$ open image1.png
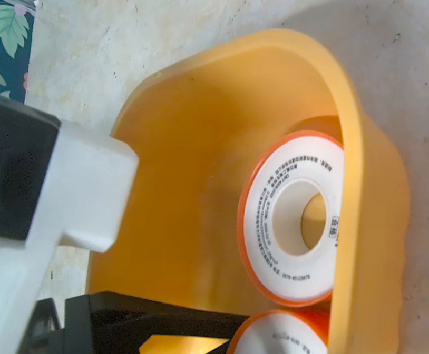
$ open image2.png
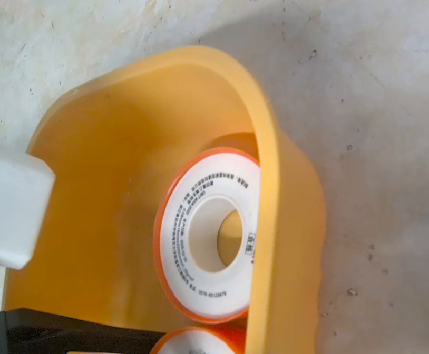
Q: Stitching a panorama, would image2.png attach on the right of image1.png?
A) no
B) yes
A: B
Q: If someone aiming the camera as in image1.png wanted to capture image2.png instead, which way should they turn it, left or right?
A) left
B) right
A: B
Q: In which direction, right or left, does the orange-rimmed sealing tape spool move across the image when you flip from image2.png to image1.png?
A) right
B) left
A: A
